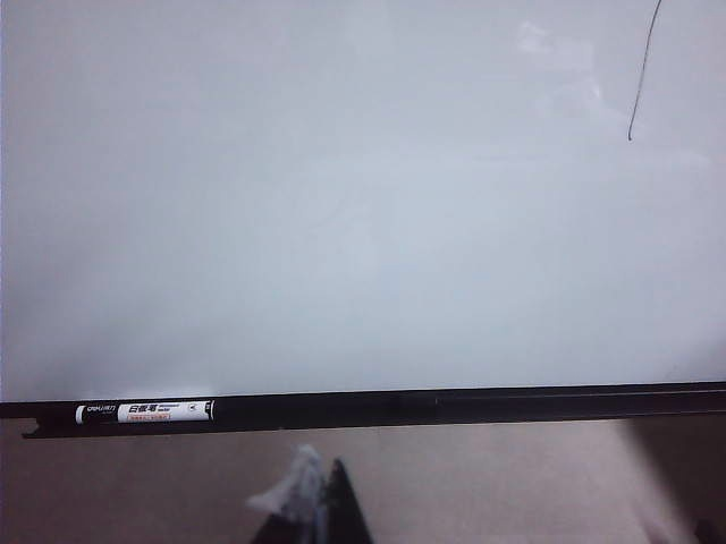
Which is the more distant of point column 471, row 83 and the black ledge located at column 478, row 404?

The black ledge located at column 478, row 404 is further away.

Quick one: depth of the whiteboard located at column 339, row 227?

Its depth is about 385 mm.

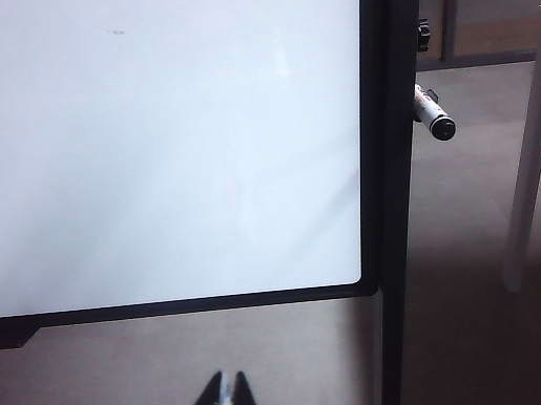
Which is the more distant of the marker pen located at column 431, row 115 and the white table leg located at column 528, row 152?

The white table leg is further away.

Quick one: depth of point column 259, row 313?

Its depth is about 1447 mm.

